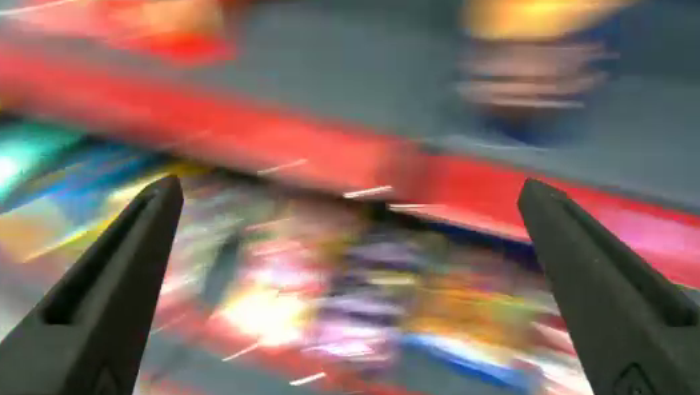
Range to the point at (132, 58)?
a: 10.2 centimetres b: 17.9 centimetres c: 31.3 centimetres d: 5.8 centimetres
c: 31.3 centimetres

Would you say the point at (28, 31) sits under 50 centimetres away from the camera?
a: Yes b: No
a: Yes

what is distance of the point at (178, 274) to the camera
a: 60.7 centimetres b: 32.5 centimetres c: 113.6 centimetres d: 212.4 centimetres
a: 60.7 centimetres

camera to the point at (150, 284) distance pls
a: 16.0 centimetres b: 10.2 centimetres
b: 10.2 centimetres

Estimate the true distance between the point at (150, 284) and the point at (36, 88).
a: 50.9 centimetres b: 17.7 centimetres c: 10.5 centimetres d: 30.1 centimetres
d: 30.1 centimetres

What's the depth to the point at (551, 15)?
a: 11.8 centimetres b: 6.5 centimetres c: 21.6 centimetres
c: 21.6 centimetres

